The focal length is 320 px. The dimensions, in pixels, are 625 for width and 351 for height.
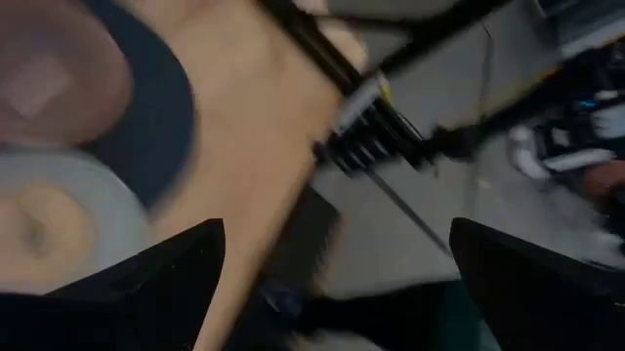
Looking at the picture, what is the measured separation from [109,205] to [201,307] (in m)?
0.36

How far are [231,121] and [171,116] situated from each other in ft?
0.32

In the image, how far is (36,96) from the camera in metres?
0.36

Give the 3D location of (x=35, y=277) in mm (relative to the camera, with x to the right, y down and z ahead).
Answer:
(-279, 99, 312)

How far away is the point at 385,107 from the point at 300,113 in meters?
0.25

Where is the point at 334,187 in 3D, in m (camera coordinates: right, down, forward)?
(0.107, 0.050, 1.729)

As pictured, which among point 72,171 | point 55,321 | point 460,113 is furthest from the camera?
point 460,113

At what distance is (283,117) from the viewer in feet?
1.94

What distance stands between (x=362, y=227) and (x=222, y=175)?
54.99 inches

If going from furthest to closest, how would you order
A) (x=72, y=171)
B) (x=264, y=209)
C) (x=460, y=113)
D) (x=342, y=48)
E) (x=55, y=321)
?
(x=460, y=113) > (x=342, y=48) > (x=264, y=209) > (x=72, y=171) > (x=55, y=321)

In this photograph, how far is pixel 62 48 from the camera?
38.3 cm

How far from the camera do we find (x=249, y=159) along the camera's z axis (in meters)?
0.52

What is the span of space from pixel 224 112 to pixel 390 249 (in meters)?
1.59

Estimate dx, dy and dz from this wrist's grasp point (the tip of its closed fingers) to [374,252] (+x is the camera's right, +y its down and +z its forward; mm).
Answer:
(329, 400, 1690)

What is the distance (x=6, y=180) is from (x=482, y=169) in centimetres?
311.4

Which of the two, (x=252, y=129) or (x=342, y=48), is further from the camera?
(x=342, y=48)

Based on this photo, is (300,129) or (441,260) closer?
(300,129)

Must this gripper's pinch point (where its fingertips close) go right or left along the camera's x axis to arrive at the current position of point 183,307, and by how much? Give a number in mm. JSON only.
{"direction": "left", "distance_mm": 43}

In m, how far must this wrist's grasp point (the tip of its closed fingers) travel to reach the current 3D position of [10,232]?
0.36

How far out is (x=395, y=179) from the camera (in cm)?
207.2

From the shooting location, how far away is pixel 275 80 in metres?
0.60

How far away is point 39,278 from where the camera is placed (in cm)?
31.4

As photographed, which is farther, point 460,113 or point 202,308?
point 460,113

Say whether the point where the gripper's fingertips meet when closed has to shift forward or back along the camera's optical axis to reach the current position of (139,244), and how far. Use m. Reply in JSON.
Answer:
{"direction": "forward", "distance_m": 0.263}

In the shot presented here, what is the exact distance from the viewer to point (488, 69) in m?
3.41

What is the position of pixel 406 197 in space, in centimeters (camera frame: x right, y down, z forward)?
(61.0, 12.6, 209.8)

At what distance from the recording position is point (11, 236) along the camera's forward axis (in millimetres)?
303
